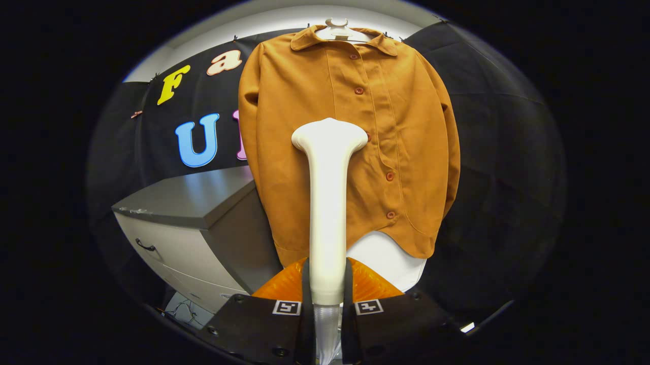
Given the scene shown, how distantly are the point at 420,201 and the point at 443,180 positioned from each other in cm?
7.5

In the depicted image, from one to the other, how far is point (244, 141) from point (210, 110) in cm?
71.7

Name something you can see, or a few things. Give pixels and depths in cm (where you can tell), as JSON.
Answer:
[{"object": "grey cabinet", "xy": [192, 212], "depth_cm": 13.7}, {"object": "white garment steamer", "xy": [328, 202], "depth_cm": 13.6}, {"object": "orange-brown buttoned shirt", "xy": [379, 150], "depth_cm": 26.1}, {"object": "white hanger", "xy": [339, 31]}]

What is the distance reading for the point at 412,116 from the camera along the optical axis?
0.830 ft

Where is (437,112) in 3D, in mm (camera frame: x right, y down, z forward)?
(227, -183, 252)

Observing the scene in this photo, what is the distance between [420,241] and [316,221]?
0.889 ft

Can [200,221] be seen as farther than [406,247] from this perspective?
No

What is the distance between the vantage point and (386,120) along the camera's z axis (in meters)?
0.252

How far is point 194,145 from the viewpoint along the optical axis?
0.659 meters

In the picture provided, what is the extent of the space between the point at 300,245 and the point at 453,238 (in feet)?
2.294

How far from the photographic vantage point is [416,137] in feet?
0.865

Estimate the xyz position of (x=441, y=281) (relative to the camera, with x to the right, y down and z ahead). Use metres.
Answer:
(0.606, 0.569, 0.596)

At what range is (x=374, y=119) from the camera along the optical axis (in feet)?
0.823

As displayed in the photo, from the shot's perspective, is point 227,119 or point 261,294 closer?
point 261,294

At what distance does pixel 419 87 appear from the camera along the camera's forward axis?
238 millimetres

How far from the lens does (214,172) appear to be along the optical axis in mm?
367

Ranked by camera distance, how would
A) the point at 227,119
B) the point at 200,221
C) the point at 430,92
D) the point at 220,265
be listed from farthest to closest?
1. the point at 227,119
2. the point at 430,92
3. the point at 220,265
4. the point at 200,221

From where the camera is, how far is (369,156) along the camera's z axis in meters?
0.263
